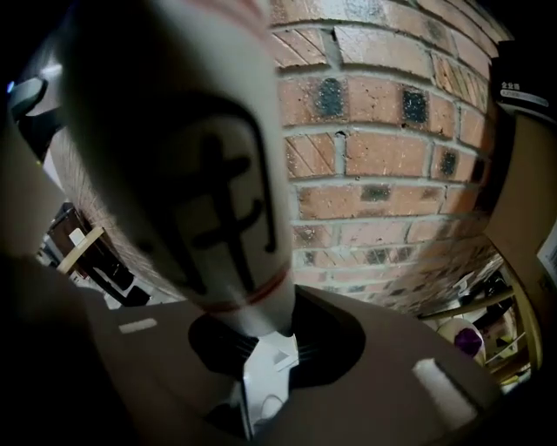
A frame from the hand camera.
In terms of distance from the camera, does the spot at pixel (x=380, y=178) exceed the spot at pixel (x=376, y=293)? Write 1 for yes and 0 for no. 0
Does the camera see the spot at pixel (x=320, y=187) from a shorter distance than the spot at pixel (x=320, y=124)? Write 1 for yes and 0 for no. 0
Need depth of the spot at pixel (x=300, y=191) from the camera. roughly 0.161 m
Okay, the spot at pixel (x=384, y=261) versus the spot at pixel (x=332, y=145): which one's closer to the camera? the spot at pixel (x=332, y=145)
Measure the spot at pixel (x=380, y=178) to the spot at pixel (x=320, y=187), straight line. roughly 0.076 m
